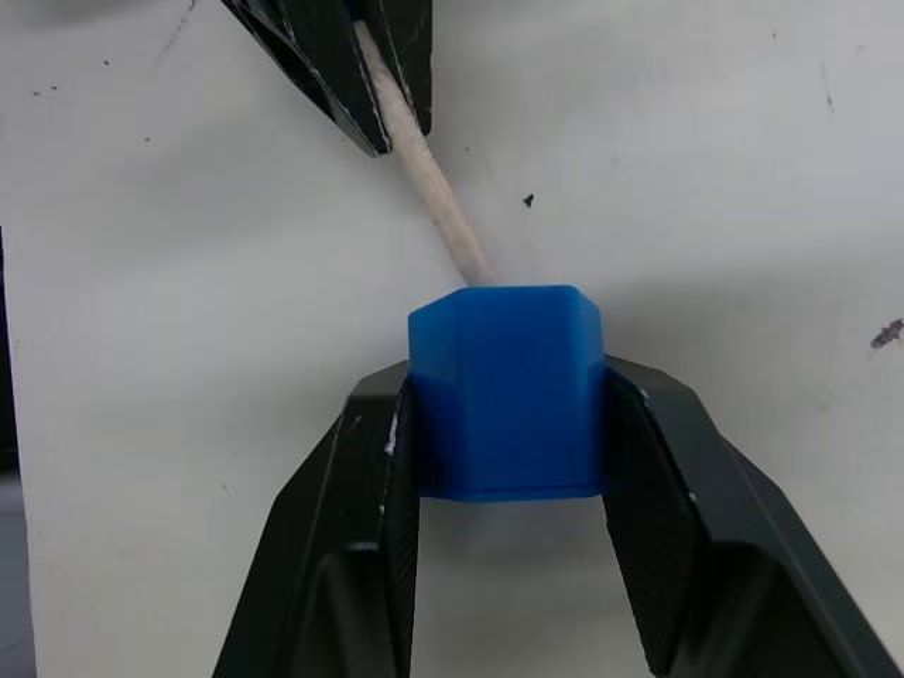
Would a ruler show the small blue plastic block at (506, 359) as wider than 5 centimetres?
no
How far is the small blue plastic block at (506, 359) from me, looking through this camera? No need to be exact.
8 centimetres
